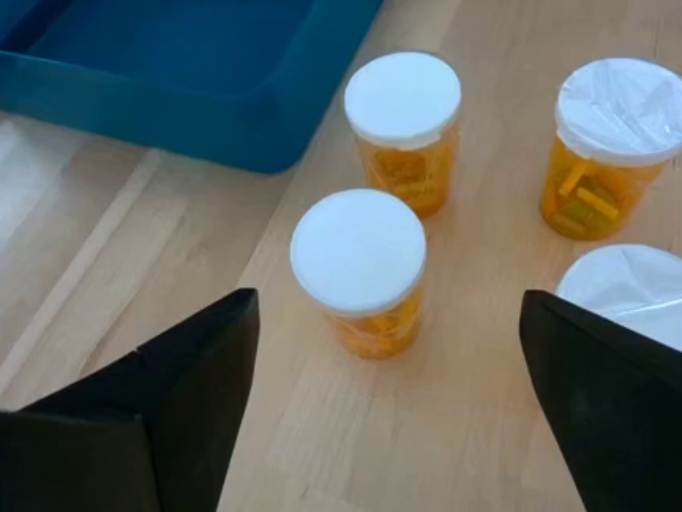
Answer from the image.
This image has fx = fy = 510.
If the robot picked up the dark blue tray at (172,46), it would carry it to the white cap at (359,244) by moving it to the right in the frame.
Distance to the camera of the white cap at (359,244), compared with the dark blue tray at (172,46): closer.
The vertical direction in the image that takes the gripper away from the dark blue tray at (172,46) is down.
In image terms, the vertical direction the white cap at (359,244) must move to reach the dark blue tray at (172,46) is up.
